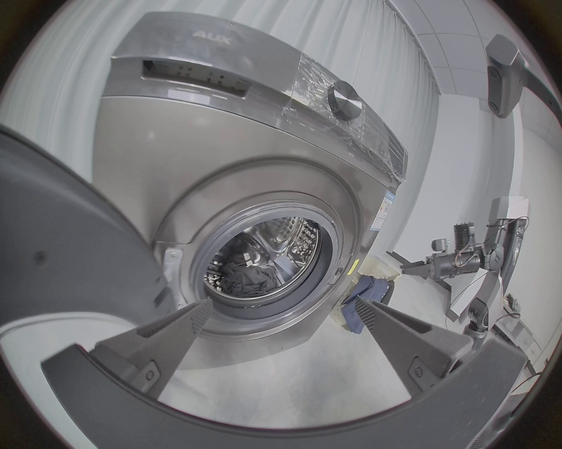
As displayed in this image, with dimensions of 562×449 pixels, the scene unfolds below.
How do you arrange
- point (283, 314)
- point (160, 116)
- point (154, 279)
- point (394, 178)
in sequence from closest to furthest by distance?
point (160, 116) < point (154, 279) < point (394, 178) < point (283, 314)

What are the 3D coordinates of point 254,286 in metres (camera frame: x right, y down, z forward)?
(-0.083, 0.200, 0.459)

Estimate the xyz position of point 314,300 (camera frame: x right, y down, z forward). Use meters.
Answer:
(0.092, 0.210, 0.389)

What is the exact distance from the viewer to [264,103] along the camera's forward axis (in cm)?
13.6

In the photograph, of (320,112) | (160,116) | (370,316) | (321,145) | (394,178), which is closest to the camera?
(370,316)

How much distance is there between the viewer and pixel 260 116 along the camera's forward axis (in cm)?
14.3

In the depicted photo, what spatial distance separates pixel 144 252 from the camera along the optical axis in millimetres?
113

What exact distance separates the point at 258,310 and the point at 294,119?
0.426 meters

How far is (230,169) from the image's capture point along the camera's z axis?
0.540ft

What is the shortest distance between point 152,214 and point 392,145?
431 millimetres

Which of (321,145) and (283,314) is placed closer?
(321,145)

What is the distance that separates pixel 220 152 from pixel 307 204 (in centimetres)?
14.7

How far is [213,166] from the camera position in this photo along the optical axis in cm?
15.2

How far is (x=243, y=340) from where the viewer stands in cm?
33.8

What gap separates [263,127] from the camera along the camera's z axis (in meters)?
0.151

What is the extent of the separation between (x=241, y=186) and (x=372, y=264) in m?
1.060

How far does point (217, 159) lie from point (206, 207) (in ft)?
0.201

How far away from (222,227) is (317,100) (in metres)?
0.203

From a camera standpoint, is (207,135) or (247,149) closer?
(207,135)

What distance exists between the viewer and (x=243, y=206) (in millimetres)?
197

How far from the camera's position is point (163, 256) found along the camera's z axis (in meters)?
0.174

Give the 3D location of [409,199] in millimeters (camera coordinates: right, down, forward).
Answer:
(1717, -327, 1634)

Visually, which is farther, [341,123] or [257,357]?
[257,357]
